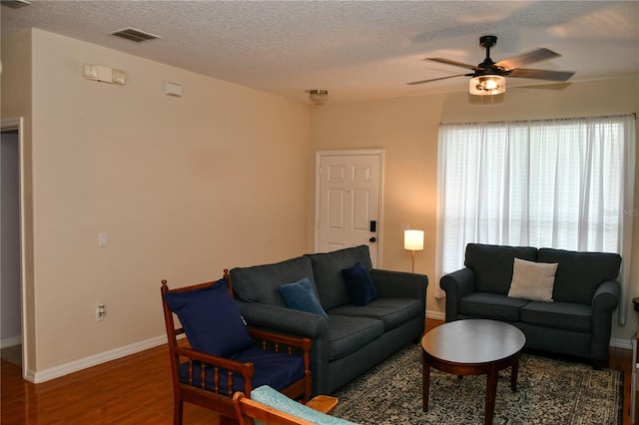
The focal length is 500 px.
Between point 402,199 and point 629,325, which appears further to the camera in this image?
point 402,199

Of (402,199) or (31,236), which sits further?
(402,199)

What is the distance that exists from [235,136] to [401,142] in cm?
210

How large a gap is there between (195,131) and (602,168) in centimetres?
421

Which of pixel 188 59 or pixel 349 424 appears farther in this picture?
pixel 188 59

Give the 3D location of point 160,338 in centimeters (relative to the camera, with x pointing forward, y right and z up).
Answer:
(491, -157, -125)

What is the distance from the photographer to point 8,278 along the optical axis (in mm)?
4898

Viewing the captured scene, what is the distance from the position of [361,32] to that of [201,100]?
220 centimetres

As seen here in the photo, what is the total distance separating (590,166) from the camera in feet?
16.8

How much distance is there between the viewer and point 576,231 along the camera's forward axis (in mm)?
5219

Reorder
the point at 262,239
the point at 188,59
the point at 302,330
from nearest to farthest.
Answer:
the point at 302,330
the point at 188,59
the point at 262,239

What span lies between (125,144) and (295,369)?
8.94 feet

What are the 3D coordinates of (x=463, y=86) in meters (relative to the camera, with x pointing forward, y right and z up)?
(5.71, 1.66, 1.45)

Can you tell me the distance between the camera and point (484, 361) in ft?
10.3

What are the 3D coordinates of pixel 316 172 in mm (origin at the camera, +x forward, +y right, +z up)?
(6977, -49, 568)

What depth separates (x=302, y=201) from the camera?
695 cm

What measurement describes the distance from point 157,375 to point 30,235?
1.50 meters

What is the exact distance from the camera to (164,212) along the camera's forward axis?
491 centimetres

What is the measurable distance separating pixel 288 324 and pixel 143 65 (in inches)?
115

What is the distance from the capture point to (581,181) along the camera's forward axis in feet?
17.0

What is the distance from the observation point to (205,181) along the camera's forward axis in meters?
5.36

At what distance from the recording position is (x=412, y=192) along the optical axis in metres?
6.24

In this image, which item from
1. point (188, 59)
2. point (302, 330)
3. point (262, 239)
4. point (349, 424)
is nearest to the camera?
point (349, 424)
